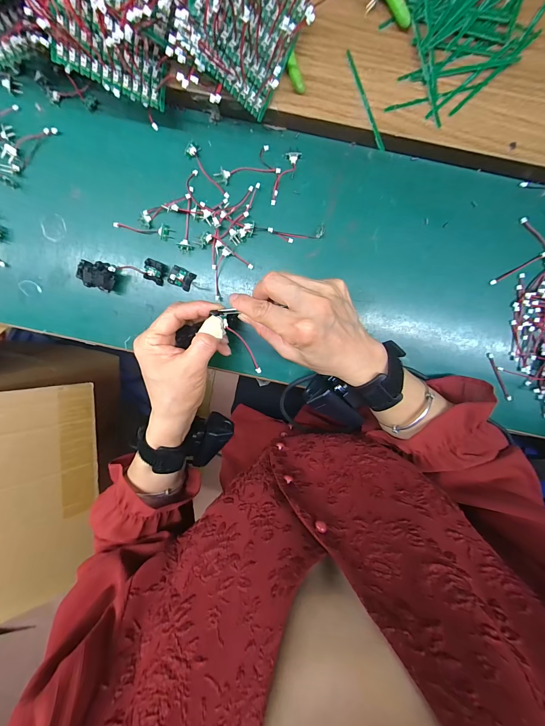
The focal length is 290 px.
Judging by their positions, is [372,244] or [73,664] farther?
[372,244]

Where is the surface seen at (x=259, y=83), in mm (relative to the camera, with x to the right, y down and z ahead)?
(-11, -238, 246)

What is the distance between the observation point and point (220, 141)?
29.3 centimetres

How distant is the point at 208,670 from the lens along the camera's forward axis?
0.17 m

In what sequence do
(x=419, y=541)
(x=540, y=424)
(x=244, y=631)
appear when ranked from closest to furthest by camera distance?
(x=244, y=631) → (x=419, y=541) → (x=540, y=424)

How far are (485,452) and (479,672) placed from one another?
18.2cm

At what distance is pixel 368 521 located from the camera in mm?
227

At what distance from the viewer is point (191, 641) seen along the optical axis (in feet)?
0.58

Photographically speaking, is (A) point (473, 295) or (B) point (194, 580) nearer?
(B) point (194, 580)

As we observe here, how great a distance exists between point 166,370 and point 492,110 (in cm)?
36.5

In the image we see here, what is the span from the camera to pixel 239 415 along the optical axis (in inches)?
19.35

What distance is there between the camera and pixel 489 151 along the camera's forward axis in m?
0.26

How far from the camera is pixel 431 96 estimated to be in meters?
0.25

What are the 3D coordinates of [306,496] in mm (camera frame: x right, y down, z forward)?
(30, 118, 254)

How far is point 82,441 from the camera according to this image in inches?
18.37

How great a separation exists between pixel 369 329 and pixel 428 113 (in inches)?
7.73

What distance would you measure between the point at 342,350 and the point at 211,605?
0.674 feet

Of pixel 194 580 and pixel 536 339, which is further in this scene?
pixel 536 339

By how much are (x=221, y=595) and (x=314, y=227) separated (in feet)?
1.07

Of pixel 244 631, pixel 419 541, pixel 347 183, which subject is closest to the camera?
pixel 244 631

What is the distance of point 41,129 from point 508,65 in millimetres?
442

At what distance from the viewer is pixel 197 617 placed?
0.19 m

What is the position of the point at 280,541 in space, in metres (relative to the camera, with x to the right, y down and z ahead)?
(0.006, 0.130, 0.210)
